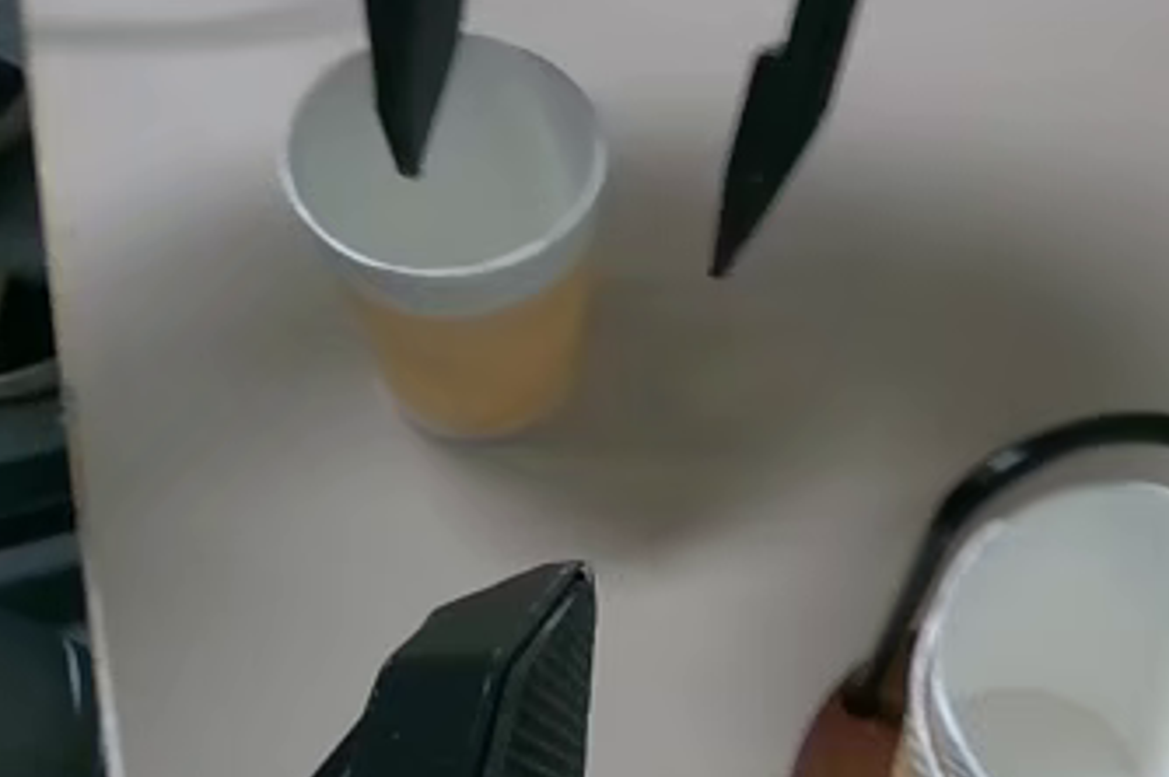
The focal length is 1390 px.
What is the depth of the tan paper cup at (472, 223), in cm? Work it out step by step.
Physical size ≈ 6.3 cm
Opposite edges: (350, 290), (602, 154)
Size in the image = √((602 − 350)² + (290 − 154)²) = 286 px
Distance = focal length × physical size / size in the image = 1390 × 6.3 / 286 = 30.6 cm
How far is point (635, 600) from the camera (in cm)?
35.3
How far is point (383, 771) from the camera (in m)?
0.071
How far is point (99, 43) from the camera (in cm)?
44.4
